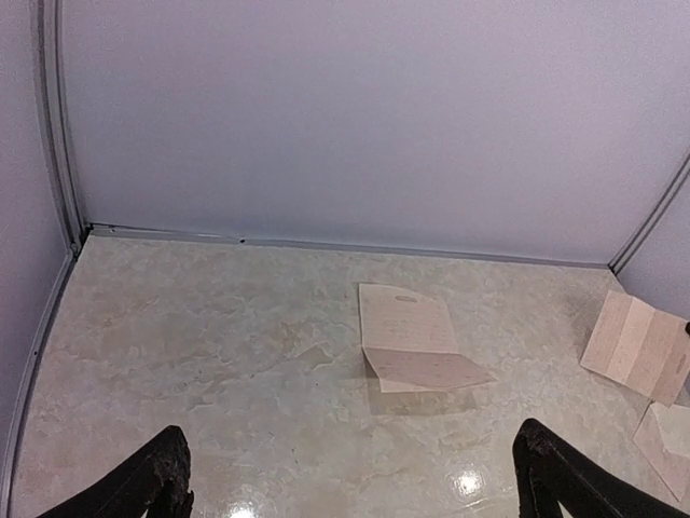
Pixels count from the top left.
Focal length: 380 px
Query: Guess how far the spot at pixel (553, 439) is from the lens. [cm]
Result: Approximately 7.6 cm.
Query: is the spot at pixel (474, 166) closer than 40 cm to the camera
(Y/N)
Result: N.
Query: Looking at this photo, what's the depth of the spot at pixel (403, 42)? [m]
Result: Approximately 0.414 m.
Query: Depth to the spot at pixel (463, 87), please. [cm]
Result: Approximately 46.8 cm.
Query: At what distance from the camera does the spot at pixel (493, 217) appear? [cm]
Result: Approximately 64.5 cm.
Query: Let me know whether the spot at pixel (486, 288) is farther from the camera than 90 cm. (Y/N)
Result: N.
